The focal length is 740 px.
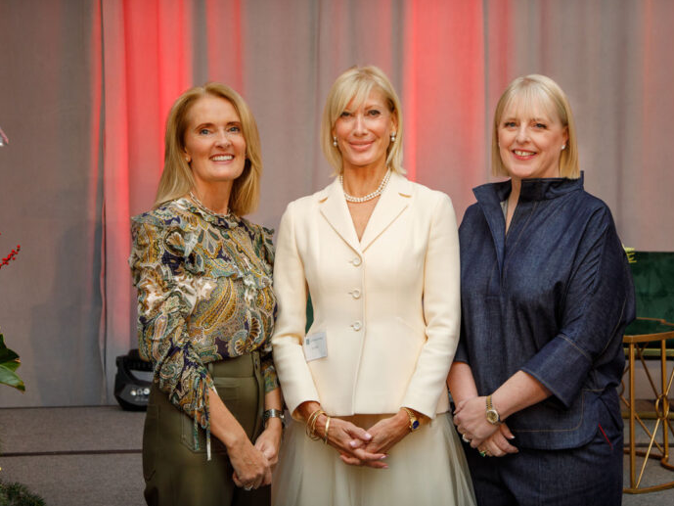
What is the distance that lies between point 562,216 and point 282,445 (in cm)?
104

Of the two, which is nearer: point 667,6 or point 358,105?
point 358,105

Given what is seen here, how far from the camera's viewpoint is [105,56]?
5.02 meters

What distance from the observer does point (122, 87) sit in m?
5.04

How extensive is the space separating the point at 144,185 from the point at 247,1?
4.77 ft

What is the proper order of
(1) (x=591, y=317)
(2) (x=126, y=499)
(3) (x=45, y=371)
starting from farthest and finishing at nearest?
(3) (x=45, y=371) > (2) (x=126, y=499) > (1) (x=591, y=317)

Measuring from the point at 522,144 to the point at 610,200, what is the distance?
3.49 m

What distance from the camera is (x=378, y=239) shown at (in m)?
2.01

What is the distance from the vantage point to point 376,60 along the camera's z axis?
16.9 ft

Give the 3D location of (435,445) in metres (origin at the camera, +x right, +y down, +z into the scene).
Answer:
(0.27, 0.52, 1.99)

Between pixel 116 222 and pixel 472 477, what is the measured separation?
143 inches

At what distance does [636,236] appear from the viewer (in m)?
5.18

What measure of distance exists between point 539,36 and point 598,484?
3966 mm

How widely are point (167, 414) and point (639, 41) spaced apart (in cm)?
451

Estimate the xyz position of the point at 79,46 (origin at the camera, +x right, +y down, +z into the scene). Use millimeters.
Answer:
(-1753, -1407, 5089)

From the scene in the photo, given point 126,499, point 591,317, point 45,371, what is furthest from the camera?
point 45,371

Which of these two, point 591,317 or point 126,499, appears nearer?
point 591,317

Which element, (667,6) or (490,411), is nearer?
(490,411)

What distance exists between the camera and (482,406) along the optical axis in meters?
1.91

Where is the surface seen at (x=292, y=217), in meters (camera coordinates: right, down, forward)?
(-0.13, -0.10, 2.12)

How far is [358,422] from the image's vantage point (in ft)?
6.60

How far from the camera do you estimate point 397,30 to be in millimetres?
5176

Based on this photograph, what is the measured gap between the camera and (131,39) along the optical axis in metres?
5.09
